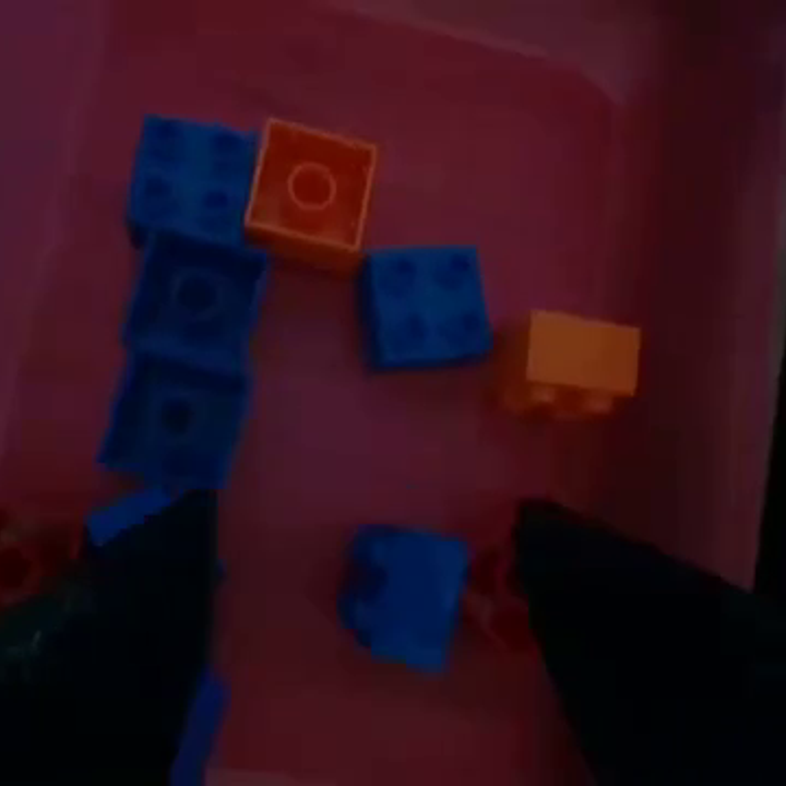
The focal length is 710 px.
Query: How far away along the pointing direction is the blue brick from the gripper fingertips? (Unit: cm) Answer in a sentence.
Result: The gripper's remaining advance to be level with the blue brick is 5.1 centimeters.
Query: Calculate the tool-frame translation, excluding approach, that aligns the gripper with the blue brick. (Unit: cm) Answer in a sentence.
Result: Aligning the claw with the blue brick in the gripper's own frame takes 1.3 centimeters right and 5.2 centimeters down.
